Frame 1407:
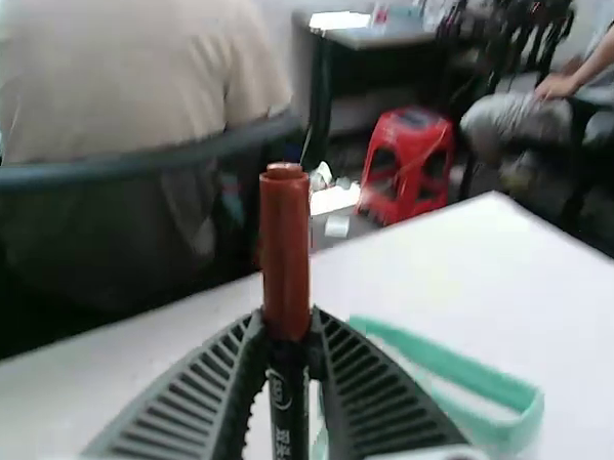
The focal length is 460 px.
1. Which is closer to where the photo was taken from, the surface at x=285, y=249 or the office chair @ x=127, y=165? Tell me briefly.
The surface at x=285, y=249, I think.
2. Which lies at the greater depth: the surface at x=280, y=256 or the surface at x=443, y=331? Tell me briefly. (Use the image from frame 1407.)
The surface at x=443, y=331 is the more distant one.
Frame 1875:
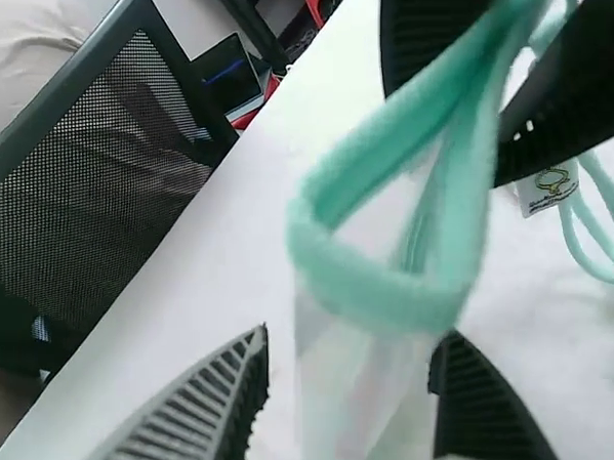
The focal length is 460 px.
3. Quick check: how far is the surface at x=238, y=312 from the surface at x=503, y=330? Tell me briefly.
Somewhere around 20.8 centimeters.
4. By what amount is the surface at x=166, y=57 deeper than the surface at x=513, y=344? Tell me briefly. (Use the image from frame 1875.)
Around 33.1 centimeters deeper.
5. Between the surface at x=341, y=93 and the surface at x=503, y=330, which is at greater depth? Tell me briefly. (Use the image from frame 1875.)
The surface at x=341, y=93 is the more distant one.
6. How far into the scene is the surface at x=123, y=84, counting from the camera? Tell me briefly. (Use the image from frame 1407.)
52.8 centimeters or so.
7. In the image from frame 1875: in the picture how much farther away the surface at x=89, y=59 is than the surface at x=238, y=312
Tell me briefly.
By about 12.8 centimeters.
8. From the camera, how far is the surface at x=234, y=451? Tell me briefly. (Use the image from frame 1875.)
8.9 centimeters.
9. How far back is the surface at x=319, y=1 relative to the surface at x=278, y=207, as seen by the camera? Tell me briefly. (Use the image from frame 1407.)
The gap is 201.3 centimeters.
